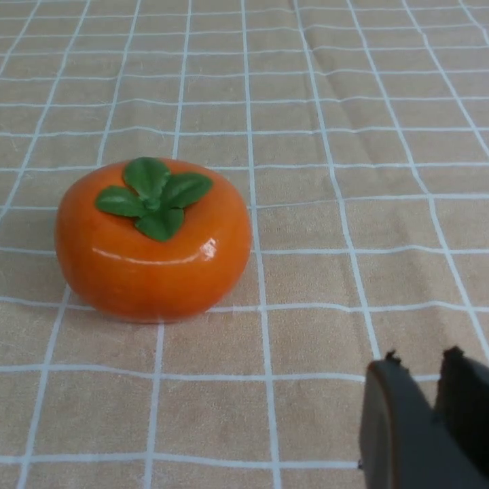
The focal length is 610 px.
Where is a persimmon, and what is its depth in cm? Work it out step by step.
Pixel: (153, 226)
Edges: (54, 240), (251, 240)
Size in the image = 251 - 54 = 197 px
True size ≈ 8.8 cm
Depth = focal length * true size / size in the image = 610 * 8.8 / 197 = 27.2 cm
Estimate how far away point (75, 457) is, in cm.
24.3
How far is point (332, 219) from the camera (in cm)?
34.1
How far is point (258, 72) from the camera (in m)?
0.476
